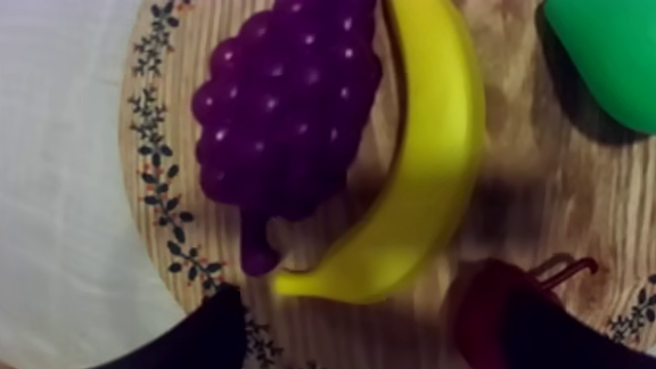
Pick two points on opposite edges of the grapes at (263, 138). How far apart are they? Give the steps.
Physical size ≈ 6.3 cm
Edges: (199, 138), (360, 138)
Size in pixels = 360 − 199 = 161 px
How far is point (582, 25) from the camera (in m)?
0.150
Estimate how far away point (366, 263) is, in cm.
18.4
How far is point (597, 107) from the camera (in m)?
0.187
